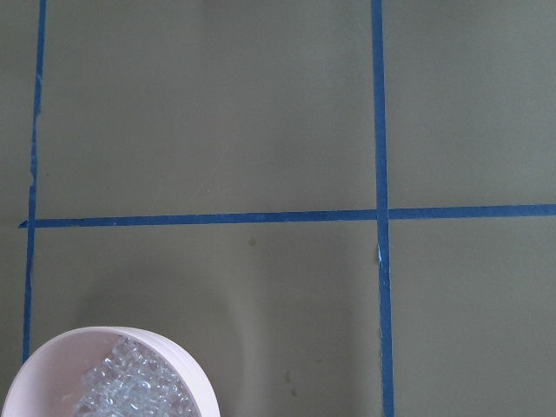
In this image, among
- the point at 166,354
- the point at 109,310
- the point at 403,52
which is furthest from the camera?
the point at 109,310

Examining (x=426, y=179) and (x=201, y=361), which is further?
(x=201, y=361)

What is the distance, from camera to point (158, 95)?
0.45 m

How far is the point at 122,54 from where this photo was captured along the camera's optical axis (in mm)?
468

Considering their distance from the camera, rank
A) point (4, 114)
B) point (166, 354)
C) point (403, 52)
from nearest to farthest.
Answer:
point (166, 354) → point (403, 52) → point (4, 114)

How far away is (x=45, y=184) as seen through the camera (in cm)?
47.8

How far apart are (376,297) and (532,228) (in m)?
0.15

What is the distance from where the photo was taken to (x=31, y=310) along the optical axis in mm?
469

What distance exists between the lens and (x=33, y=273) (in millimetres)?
472

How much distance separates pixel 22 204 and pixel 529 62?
56.7 centimetres

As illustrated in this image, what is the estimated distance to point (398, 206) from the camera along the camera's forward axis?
1.254 feet

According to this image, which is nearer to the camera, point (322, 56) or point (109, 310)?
point (322, 56)

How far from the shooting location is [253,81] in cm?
42.7

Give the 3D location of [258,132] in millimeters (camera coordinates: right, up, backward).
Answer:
(-22, 78, -421)

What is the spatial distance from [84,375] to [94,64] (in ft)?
1.14

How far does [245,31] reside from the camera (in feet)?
1.42

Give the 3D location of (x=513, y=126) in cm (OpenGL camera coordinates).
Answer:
(21.3, 7.3, -36.4)

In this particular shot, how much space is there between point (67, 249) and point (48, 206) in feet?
0.19

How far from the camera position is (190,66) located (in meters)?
0.45

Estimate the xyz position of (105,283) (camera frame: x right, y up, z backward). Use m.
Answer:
(-0.194, -0.085, -0.449)

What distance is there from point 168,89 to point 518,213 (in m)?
0.38

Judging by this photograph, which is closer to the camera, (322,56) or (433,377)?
(433,377)

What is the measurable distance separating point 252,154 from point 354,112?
0.11m
